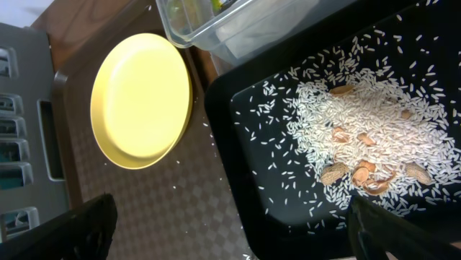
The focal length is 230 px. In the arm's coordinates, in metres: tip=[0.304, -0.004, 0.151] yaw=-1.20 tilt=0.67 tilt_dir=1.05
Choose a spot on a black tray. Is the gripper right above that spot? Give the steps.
Black tray: pixel (281, 240)
Spot straight below the gripper: (298, 175)
Gap right in the image ≈ -0.018 m
Gap up in the image ≈ -0.067 m
Image right, in the arm's axes = (cos(yaw), sin(yaw)) = (cos(-1.20), sin(-1.20)) = (0.362, -0.932)
Image up, in the arm's axes = (-sin(yaw), cos(yaw)) = (0.932, 0.362)
Move = gap right × image right + gap up × image up = -0.018 × (0.362, -0.932) + (-0.067) × (0.932, 0.362) = (-0.069, -0.007) m
Target = tip + move = (0.304, -0.004) + (-0.069, -0.007) = (0.235, -0.011) m
Length of the move = √((-0.069)² + (-0.007)²) = 0.069 m
Lined up (within 0.02 m)? 0.069 ≥ 0.02, so no
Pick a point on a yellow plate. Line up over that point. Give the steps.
Yellow plate: pixel (141, 97)
Spot straight below the gripper: (298, 175)
Gap right in the image ≈ -0.215 m
Gap up in the image ≈ 0.098 m
Image right, in the arm's axes = (cos(yaw), sin(yaw)) = (cos(-1.20), sin(-1.20)) = (0.362, -0.932)
Image up, in the arm's axes = (-sin(yaw), cos(yaw)) = (0.932, 0.362)
Move = gap right × image right + gap up × image up = -0.215 × (0.362, -0.932) + 0.098 × (0.932, 0.362) = (0.014, 0.236) m
Target = tip + move = (0.304, -0.004) + (0.014, 0.236) = (0.318, 0.232) m
Length of the move = √(0.014² + 0.236²) = 0.236 m
Lined up before moving (within 0.02 m)? 0.236 ≥ 0.02, so no
